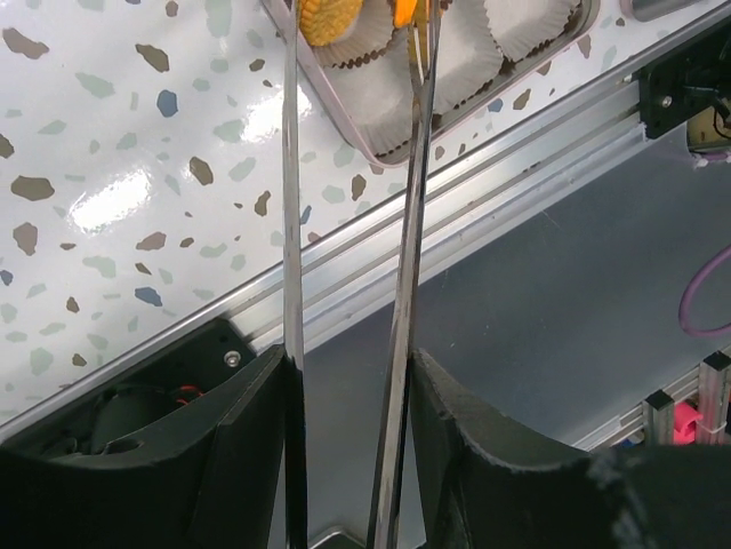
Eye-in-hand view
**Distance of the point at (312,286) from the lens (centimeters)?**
About 37.2 cm.

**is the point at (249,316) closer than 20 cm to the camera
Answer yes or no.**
No.

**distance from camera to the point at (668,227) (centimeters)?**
49.6 cm.

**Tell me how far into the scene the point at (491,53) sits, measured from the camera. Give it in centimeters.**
Close to 31.1 cm.

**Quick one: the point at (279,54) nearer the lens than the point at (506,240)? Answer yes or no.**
Yes.

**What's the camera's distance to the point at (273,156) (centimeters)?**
The point at (273,156) sits about 31.2 cm away.

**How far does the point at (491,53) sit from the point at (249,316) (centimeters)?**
approx 27.0 cm

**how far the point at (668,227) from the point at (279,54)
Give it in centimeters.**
My estimate is 45.5 cm.

